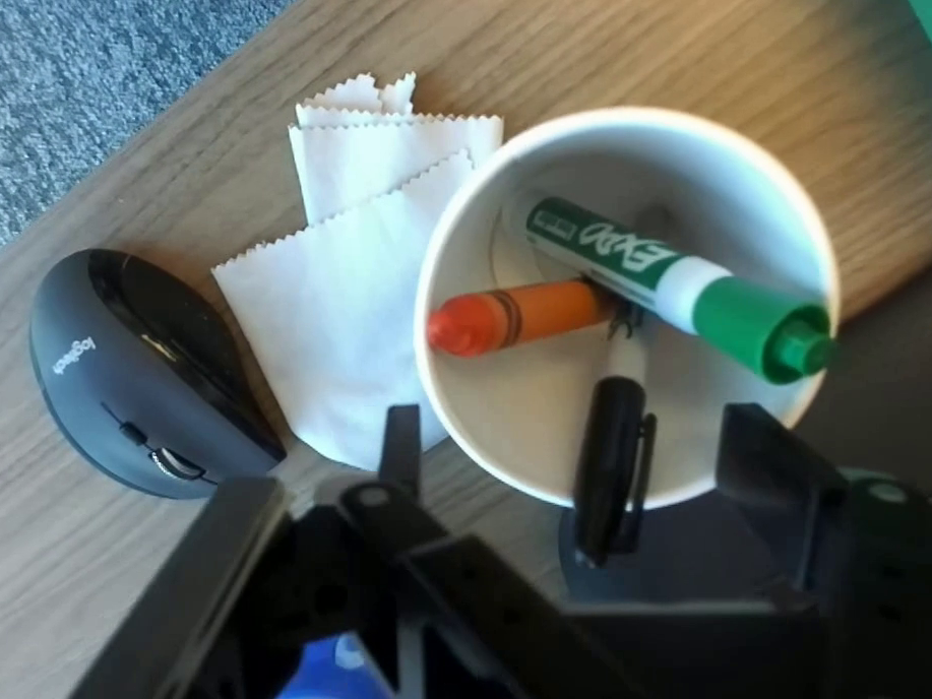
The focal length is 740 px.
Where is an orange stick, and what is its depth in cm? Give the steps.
Position in the image: (541, 310)
Opposite edges: (515, 287), (526, 342)
Apparent span = sqrt((526 - 515)^2 + (342 - 287)^2) = 56 px
Real span ≈ 1.4 cm
Distance = focal length * real span / apparent span = 740 * 1.4 / 56 = 18.5 cm
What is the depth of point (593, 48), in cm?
24.5
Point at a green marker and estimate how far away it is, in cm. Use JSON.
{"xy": [658, 280], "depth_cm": 17.2}
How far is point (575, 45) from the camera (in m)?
0.246
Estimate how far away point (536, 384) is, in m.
0.207
